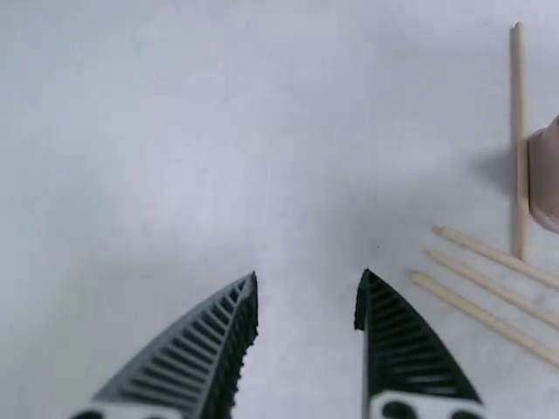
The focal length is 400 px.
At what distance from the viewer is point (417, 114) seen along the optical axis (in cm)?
21.9

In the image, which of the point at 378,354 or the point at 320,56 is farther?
the point at 320,56

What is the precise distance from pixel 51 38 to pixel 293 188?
0.17 m

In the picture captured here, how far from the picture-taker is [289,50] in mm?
235

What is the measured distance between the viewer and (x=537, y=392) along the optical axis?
173 mm

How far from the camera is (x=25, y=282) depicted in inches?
7.47

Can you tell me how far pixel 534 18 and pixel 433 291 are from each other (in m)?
0.18

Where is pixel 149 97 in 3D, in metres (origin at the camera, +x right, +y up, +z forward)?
(-0.068, 0.060, 0.223)

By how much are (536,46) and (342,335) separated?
204mm

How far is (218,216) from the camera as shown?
0.20 metres

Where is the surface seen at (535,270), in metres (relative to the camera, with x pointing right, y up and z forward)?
(0.125, -0.031, 0.188)

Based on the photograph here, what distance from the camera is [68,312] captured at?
0.606 feet

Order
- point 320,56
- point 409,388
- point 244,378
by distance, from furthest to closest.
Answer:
point 320,56 > point 244,378 > point 409,388

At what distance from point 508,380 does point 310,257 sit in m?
0.10

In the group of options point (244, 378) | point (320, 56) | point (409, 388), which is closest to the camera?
point (409, 388)

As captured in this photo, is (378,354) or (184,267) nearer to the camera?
(378,354)

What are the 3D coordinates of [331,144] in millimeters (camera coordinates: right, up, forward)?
(33, 32, 213)

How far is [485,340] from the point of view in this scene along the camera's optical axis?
0.591 feet

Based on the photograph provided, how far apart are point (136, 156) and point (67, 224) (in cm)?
4.8

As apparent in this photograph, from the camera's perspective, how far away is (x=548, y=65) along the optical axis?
0.753ft

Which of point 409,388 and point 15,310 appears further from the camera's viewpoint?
point 15,310

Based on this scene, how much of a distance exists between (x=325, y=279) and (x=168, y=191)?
0.298 feet

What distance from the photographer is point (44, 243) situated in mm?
196
